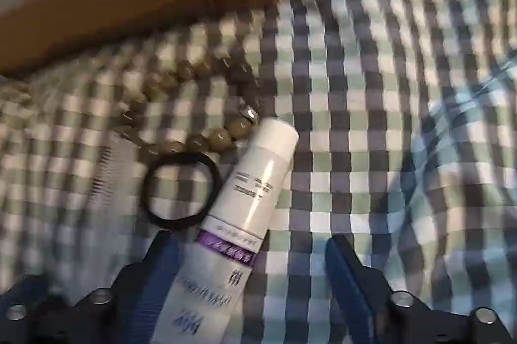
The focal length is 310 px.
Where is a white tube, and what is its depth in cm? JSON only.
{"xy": [204, 294], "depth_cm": 11.7}
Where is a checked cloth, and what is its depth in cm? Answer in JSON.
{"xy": [459, 85], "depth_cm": 14.4}
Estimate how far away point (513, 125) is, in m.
0.11
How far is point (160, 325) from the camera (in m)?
0.12
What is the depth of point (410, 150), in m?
0.14
